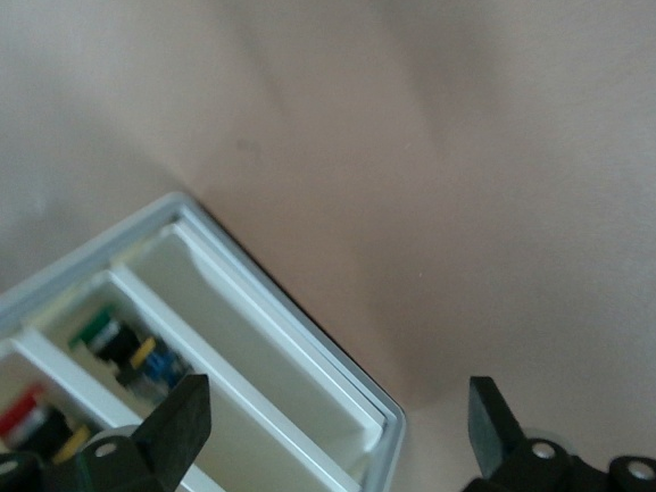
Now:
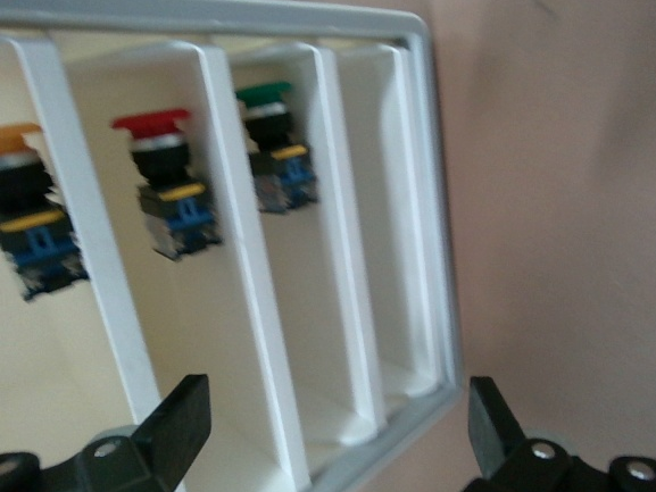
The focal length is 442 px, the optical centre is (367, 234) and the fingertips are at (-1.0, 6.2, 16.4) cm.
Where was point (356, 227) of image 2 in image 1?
[227, 365]
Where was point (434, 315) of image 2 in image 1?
[340, 377]
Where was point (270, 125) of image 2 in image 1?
[114, 343]
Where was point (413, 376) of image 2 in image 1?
[363, 433]
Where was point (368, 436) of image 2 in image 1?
out of view
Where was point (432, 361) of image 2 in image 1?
[365, 411]
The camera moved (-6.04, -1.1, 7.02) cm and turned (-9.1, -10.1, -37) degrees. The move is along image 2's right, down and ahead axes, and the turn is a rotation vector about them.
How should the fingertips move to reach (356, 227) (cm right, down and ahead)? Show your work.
Match in image 1: (227, 365)
Lens distortion: small
Corrected for the turn = (227, 365) rotated by (9.1, 10.1, 37) degrees = (280, 213)
Parallax in x = 280 - 356 = -76 px
Pixels from centre = 280 - 367 = -87 px
Depth = (focal length · move right - pixels from centre · move ahead) / parallax = (442 · (-6.04) - (-87) · 7.02) / (-76) = (-2669.68 - (-610.74)) / (-76) = -2058.94 / (-76) = 27.1 cm
Right of the camera = (x - centre x) · depth / focal length = (356 - 367) · 27.1 / 442 = -0.7 cm
Down from the camera = (y - centre y) · depth / focal length = (227 - 234) · 27.1 / 442 = -0.4 cm
From the fingertips = (right, down, depth) - fingertips = (-0.7, -0.4, 27.1) - (-1.0, 6.2, 16.4) = (0.3, -6.6, 10.7) cm
Would the fingertips close on that exact spot? no
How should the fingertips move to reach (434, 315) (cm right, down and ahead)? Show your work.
Match in image 1: (340, 377)
Lens distortion: small
Corrected for the turn = (340, 377) rotated by (9.1, 10.1, 37) degrees = (357, 287)
Parallax in x = 357 - 434 = -77 px
Pixels from centre = 357 - 367 = -10 px
Depth = (focal length · move right - pixels from centre · move ahead) / parallax = (442 · (-6.04) - (-10) · 7.02) / (-77) = (-2669.68 - (-70.2)) / (-77) = -2599.48 / (-77) = 33.8 cm
Right of the camera = (x - centre x) · depth / focal length = (434 - 367) · 33.8 / 442 = 5.1 cm
Down from the camera = (y - centre y) · depth / focal length = (315 - 234) · 33.8 / 442 = 6.2 cm
From the fingertips = (right, down, depth) - fingertips = (5.1, 6.2, 33.8) - (-1.0, 6.2, 16.4) = (6.1, 0.0, 17.4) cm
Would the fingertips close on that exact spot? no
